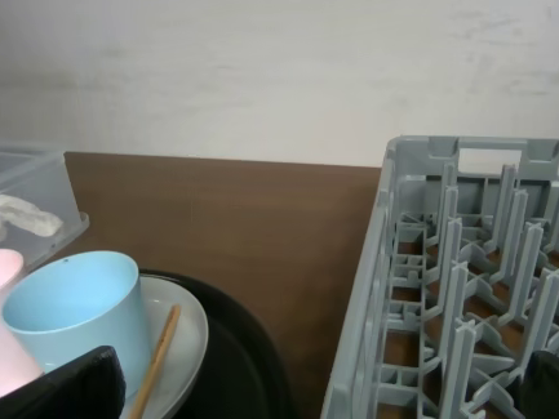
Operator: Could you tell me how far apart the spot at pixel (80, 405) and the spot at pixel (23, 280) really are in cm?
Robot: 22.9 cm.
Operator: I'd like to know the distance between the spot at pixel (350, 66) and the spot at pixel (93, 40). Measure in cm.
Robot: 41.0 cm.
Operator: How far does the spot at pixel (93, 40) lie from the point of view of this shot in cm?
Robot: 68.6 cm.
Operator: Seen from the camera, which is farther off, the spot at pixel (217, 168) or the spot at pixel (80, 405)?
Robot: The spot at pixel (217, 168).
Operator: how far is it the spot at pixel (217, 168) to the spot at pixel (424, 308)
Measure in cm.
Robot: 43.5 cm.
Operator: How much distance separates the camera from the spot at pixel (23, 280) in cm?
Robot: 27.7 cm.
